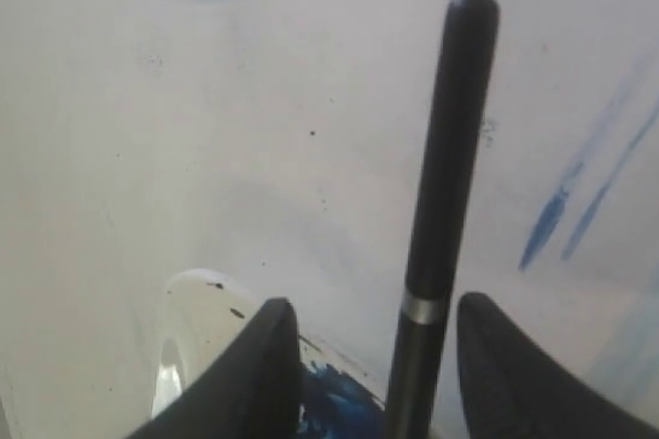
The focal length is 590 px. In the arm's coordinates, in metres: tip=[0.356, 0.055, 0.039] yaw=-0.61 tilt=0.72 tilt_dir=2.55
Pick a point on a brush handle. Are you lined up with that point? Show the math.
Brush handle: pixel (464, 71)
Spot straight below the gripper: (445, 299)
Error right in the picture ≈ -0.004 m
Error up in the picture ≈ 0.052 m
Picture right, in the arm's axes = (cos(yaw), sin(yaw)) = (cos(-0.61), sin(-0.61)) = (0.820, -0.573)
Picture up, in the arm's axes = (-sin(yaw), cos(yaw)) = (0.573, 0.820)
Move = error right * picture right + error up * picture up = -0.004 * (0.820, -0.573) + 0.052 * (0.573, 0.820) = (0.027, 0.045) m
Target = tip + move = (0.356, 0.055) + (0.027, 0.045) = (0.383, 0.100) m
Distance to move = sqrt(0.027^2 + 0.045^2) = 0.052 m
Lined up (within 0.02 m)? 0.052 >= 0.02, so no
